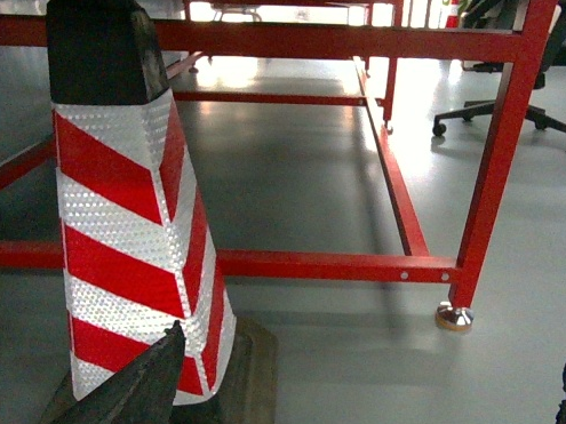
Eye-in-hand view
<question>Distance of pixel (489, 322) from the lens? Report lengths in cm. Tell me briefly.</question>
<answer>Pixel (489, 322) has a depth from the camera of 93.6 cm.</answer>
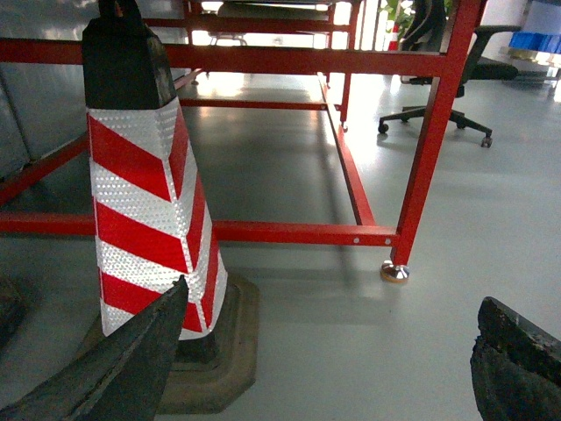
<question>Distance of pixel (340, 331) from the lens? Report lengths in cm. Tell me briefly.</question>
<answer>Pixel (340, 331) has a depth from the camera of 80.9 cm.</answer>
